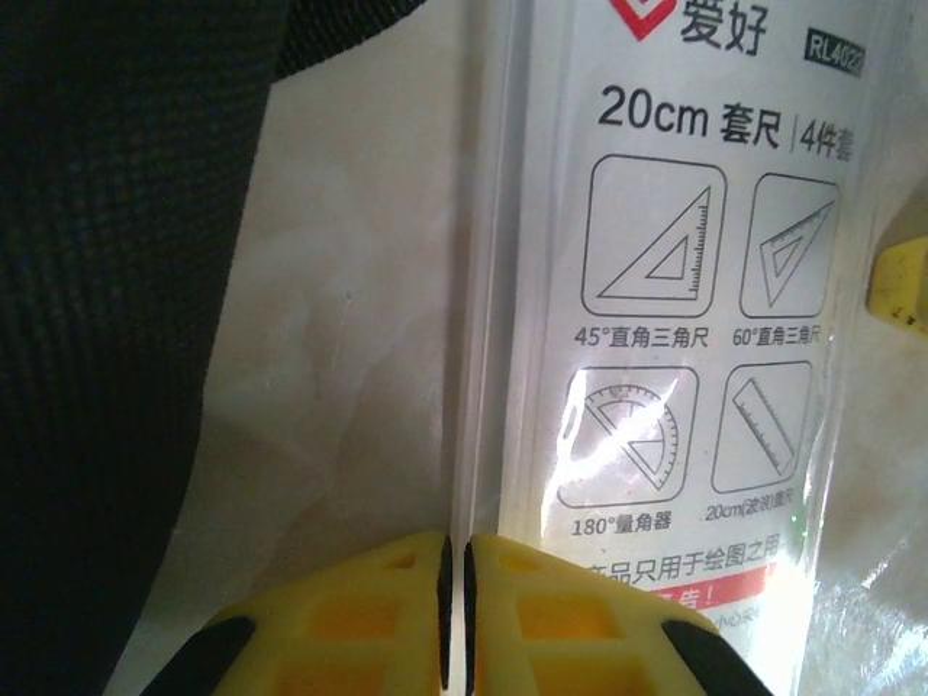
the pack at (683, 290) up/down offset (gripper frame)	Up 4 cm
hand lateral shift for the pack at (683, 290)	Right 4 cm
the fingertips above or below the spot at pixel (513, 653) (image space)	Above
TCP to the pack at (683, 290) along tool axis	2 cm
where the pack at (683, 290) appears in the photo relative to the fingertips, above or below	Above
